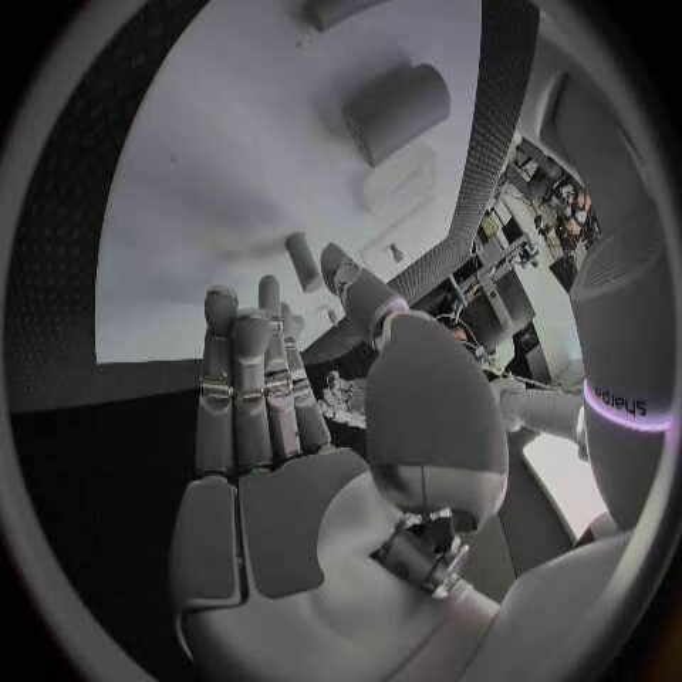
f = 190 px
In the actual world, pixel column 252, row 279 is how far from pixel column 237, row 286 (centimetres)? 1.5
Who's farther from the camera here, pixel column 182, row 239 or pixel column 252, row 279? pixel column 252, row 279
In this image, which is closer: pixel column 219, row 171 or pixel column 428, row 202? pixel column 219, row 171
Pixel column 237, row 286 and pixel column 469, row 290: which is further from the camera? pixel column 469, row 290
